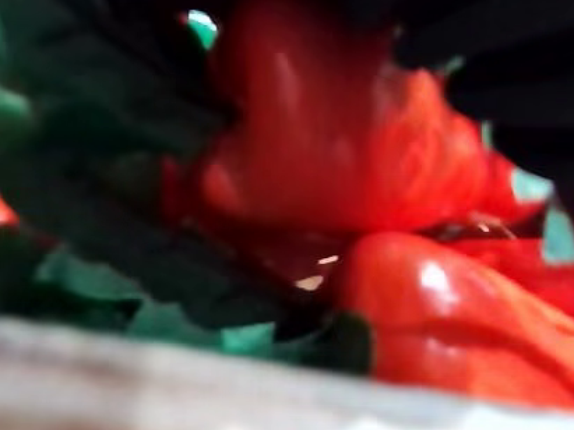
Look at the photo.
### need distance point (x=291, y=74) to point (x=256, y=113)
Give it in inches. Answer in a sentence.
From point (x=291, y=74) to point (x=256, y=113) it is 0.4 inches.

### what's the real distance point (x=370, y=270) to point (x=333, y=101)
Give it in inches. Answer in a sentence.
The Euclidean distance from point (x=370, y=270) to point (x=333, y=101) measures 1.7 inches.

### Distance from point (x=534, y=348) to point (x=324, y=17) in inches? Answer in a sentence.
Between point (x=324, y=17) and point (x=534, y=348), the distance is 3.8 inches.

### Looking at this photo, what's the depth of point (x=324, y=17) in inches? Answer in a sentence.
The image puts point (x=324, y=17) at a depth of 3.5 inches.

### camera to point (x=256, y=113) distance pls
Give it in inches. Answer in a sentence.
The distance between the camera and point (x=256, y=113) comes out to 3.6 inches.

### Can you tell how far point (x=333, y=101) is from the camera in inches? Answer in a sentence.
Point (x=333, y=101) lies at roughly 3.7 inches from the camera.

### Say the depth of point (x=291, y=74). Give it in inches. Answer in a sentence.
Seen from the camera, point (x=291, y=74) lies at a depth of 3.5 inches.

### For this image, determine the depth of point (x=370, y=270). Give it in inches. Answer in a sentence.
Point (x=370, y=270) lies at roughly 4.3 inches from the camera.

